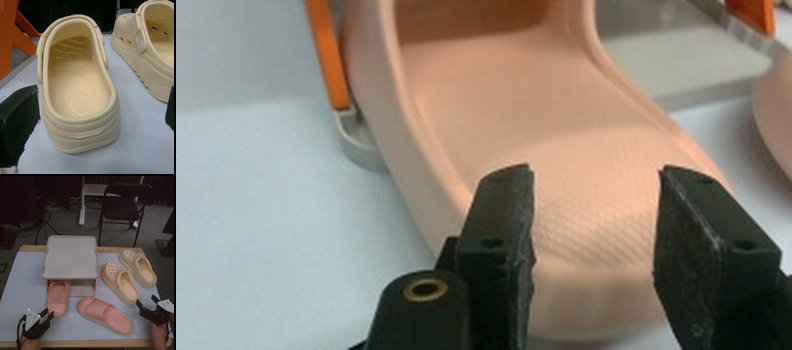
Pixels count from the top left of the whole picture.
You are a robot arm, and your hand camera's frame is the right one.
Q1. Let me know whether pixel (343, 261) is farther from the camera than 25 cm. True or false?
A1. false

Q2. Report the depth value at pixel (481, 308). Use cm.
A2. The depth is 7.7 cm.

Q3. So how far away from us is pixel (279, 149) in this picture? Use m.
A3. That's 0.219 m.

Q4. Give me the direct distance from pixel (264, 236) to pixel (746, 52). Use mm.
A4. Best guess: 261 mm.

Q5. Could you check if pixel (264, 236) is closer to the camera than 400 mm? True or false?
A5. true

